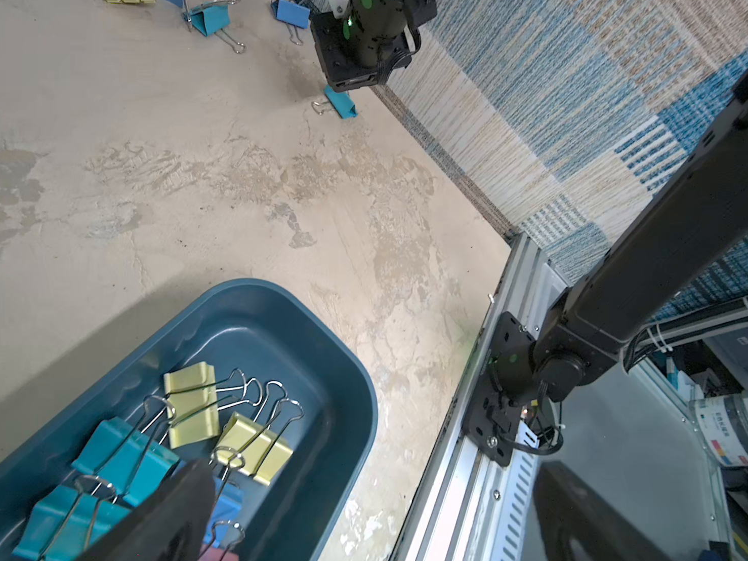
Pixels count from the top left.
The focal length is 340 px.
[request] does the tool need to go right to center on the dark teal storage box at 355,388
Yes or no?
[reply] No.
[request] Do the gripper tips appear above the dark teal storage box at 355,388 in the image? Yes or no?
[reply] No.
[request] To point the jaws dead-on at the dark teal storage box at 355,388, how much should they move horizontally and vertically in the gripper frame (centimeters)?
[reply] Left 2.0cm, then down 11.8cm.
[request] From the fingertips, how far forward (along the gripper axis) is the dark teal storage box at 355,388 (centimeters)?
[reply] 15.9cm.
